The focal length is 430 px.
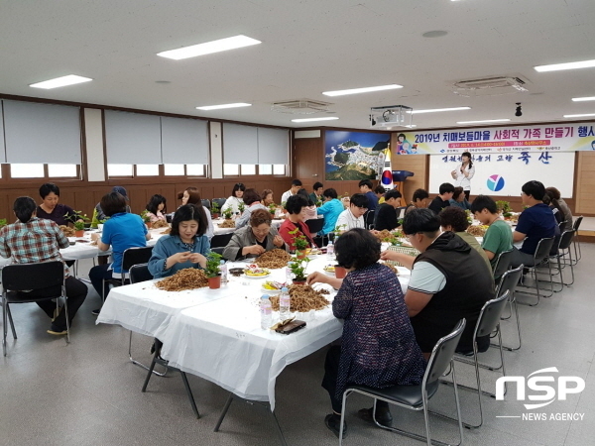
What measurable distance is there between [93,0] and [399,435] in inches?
142

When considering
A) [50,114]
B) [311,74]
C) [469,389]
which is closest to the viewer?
[469,389]

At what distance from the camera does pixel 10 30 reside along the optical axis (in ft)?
12.4

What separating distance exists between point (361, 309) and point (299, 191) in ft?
18.2

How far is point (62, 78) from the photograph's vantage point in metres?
5.90

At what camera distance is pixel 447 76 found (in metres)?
5.83

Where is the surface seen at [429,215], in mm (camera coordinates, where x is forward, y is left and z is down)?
(2699, -822, -46)

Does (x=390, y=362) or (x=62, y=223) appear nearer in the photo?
(x=390, y=362)

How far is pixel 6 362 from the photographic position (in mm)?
3549

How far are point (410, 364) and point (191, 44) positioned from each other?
361 centimetres

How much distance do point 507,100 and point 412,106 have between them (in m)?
1.68

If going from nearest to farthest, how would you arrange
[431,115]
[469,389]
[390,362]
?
1. [390,362]
2. [469,389]
3. [431,115]

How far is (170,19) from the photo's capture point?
357 cm

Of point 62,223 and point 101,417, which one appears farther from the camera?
point 62,223

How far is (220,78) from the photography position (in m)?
5.90

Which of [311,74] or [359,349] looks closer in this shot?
[359,349]

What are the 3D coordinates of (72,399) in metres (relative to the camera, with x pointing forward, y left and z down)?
(2.95, 1.53, 1.20)

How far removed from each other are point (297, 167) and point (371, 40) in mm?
8897

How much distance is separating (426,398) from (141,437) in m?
1.64

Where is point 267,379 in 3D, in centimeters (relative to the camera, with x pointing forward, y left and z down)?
(211, 15, 76)

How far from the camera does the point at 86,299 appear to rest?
17.0 ft

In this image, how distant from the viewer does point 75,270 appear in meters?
6.03

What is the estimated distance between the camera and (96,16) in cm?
348
